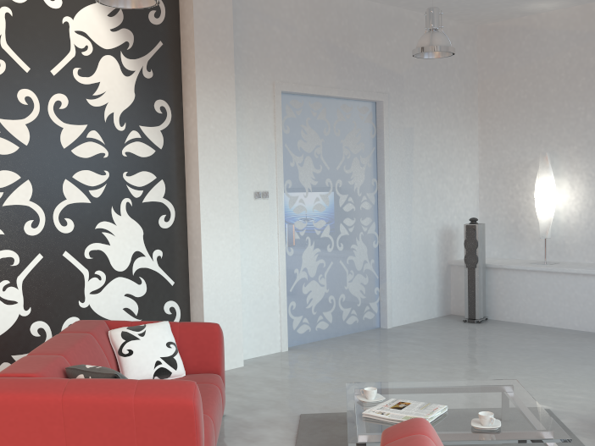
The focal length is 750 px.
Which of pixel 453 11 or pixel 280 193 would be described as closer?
pixel 280 193

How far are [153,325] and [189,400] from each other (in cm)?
153

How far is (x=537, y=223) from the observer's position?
8.70 m

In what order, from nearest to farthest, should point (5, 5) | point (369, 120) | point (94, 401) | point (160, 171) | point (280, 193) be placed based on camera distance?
point (94, 401)
point (5, 5)
point (160, 171)
point (280, 193)
point (369, 120)

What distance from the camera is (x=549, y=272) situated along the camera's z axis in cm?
796

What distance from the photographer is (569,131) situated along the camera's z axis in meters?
8.36

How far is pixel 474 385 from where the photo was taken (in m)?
4.63

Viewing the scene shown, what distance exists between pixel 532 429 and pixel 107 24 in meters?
4.31

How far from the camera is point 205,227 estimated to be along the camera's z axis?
6321mm

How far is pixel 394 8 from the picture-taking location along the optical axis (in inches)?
322

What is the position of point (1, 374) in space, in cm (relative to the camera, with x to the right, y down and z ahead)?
(-134, 69, 346)

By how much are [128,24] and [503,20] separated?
4.83 metres

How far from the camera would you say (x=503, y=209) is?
29.7 feet

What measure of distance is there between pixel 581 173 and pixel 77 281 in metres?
5.53

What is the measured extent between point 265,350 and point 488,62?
4.60m

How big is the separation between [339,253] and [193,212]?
6.50ft

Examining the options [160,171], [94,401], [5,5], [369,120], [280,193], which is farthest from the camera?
[369,120]

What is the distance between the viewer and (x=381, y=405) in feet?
13.6

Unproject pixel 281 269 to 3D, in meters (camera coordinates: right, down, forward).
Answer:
(-0.15, 0.44, 7.13)

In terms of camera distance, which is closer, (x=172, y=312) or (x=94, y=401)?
(x=94, y=401)

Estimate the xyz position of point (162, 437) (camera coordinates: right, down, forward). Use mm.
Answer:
(-598, 951, 3343)

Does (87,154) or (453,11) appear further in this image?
(453,11)

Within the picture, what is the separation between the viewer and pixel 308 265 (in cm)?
751
